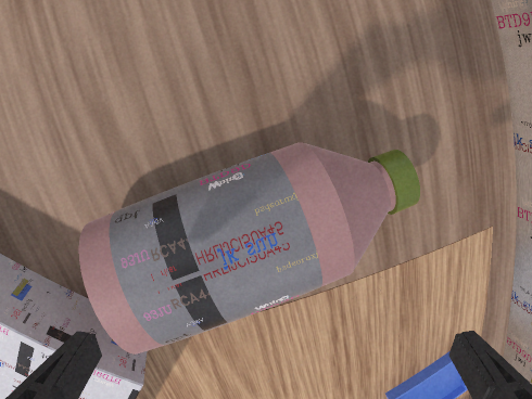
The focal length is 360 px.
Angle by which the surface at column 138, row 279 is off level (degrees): 25
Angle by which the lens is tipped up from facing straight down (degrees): 20
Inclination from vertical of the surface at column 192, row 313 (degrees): 76
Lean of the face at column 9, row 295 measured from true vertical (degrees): 0
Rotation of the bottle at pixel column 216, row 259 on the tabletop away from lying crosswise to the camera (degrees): 18
